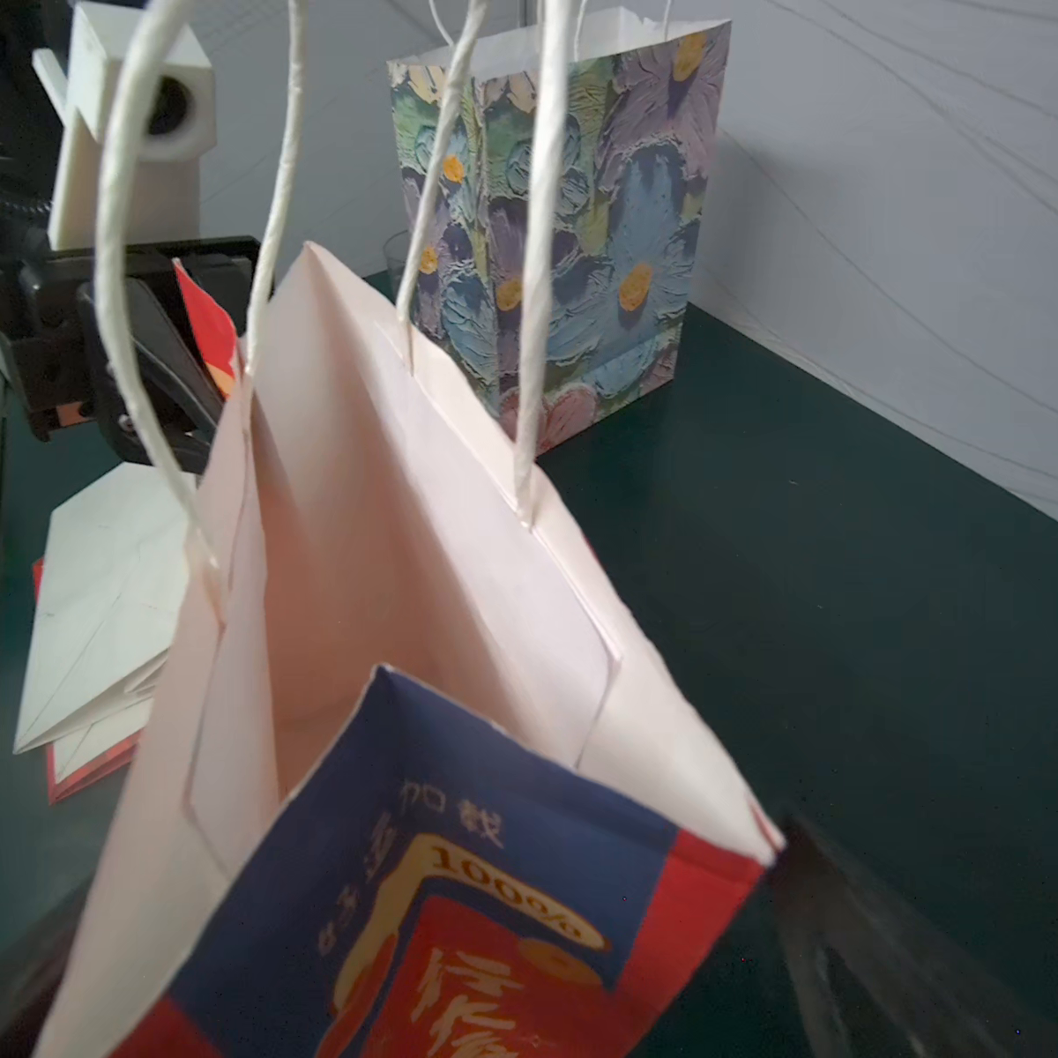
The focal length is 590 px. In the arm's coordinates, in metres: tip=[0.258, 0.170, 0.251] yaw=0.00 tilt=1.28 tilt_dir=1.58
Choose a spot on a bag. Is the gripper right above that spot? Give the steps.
Bag: pixel (646, 82)
Where the gripper would land: (474, 854)
Gap right in the image ≈ 0.109 m
Gap up in the image ≈ 0.427 m
Image right, in the arm's axes = (cos(yaw), sin(yaw)) = (cos(0.00), sin(0.00)) = (1.000, 0.000)
Image up, in the arm's axes = (-sin(yaw), cos(yaw)) = (0.000, 1.000)
Move = gap right × image right + gap up × image up = 0.109 × (1.000, 0.000) + 0.427 × (0.000, 1.000) = (0.109, 0.427) m
Goal = tip + move = (0.258, 0.170) + (0.109, 0.427) = (0.367, 0.597) m
Length of the move = √(0.109² + 0.427²) = 0.441 m
Lined up (within 0.02 m)? 0.441 ≥ 0.02, so no
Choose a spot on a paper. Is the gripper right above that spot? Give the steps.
Paper: pixel (111, 589)
Where the gripper would land: (474, 854)
Gap right in the image ≈ -0.260 m
Gap up in the image ≈ 0.231 m
Image right, in the arm's axes = (cos(yaw), sin(yaw)) = (cos(0.00), sin(0.00)) = (1.000, 0.000)
Image up, in the arm's axes = (-sin(yaw), cos(yaw)) = (0.000, 1.000)
Move = gap right × image right + gap up × image up = -0.260 × (1.000, 0.000) + 0.231 × (0.000, 1.000) = (-0.260, 0.231) m
Goal = tip + move = (0.258, 0.170) + (-0.260, 0.231) = (-0.002, 0.401) m
Length of the move = √((-0.260)² + 0.231²) = 0.348 m
Lined up (within 0.02 m)? 0.348 ≥ 0.02, so no
